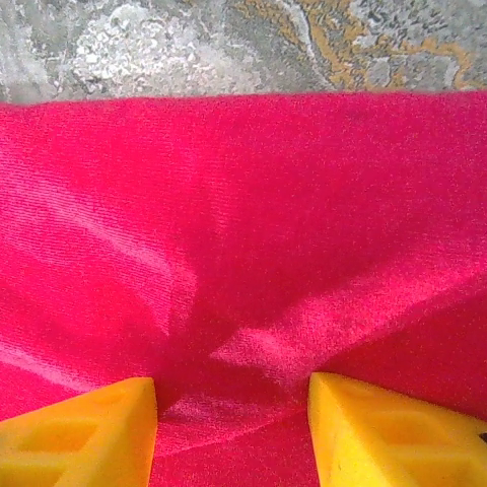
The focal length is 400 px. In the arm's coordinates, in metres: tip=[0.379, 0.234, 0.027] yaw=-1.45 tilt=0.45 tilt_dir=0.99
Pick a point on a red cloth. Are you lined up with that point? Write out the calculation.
Red cloth: at (219, 248)
Where the gripper would land: (233, 394)
Error right in the image ~ -0.002 m
Error up in the image ~ 0.035 m
Image right, in the arm's axes = (cos(yaw), sin(yaw)) = (cos(-1.45), sin(-1.45)) = (0.121, -0.993)
Image up, in the arm's axes = (-sin(yaw), cos(yaw)) = (0.993, 0.121)
Move = error right * image right + error up * image up = -0.002 * (0.121, -0.993) + 0.035 * (0.993, 0.121) = (0.035, 0.006) m
Target = tip + move = (0.379, 0.234) + (0.035, 0.006) = (0.414, 0.240) m
Length of the move = sqrt(0.035**2 + 0.006**2) = 0.036 m
Lined up (within 0.02 m)? 0.036 >= 0.02, so no
